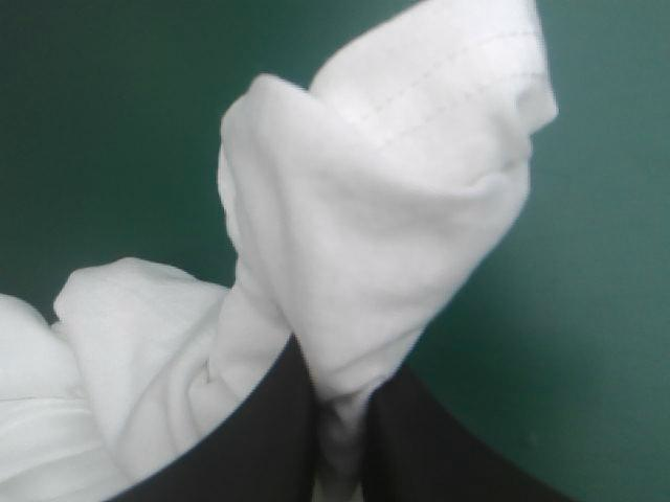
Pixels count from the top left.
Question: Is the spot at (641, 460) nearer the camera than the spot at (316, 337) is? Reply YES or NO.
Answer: NO.

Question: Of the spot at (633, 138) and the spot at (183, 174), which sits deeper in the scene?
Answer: The spot at (183, 174).

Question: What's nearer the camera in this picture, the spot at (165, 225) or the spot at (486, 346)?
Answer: The spot at (486, 346).

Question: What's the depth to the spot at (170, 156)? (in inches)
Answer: 8.6 inches.

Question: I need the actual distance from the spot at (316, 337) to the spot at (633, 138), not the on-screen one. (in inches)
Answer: 5.7 inches.

